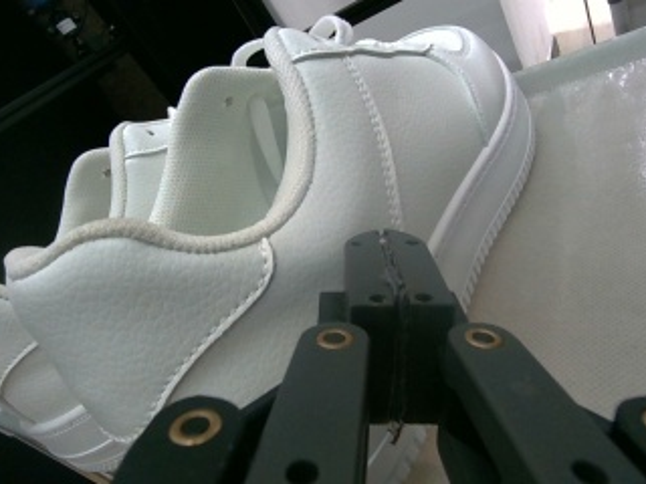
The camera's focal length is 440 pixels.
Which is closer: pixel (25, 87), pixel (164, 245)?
pixel (164, 245)

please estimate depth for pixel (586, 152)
roughly 7.3 inches

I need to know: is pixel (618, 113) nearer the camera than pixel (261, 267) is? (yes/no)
no

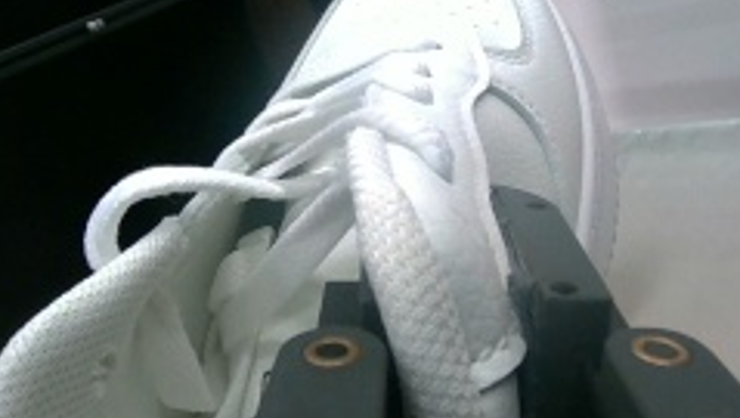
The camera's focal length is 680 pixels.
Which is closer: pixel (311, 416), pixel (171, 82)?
pixel (311, 416)

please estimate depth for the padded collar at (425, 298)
roughly 3.3 inches

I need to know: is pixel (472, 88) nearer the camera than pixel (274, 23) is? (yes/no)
yes

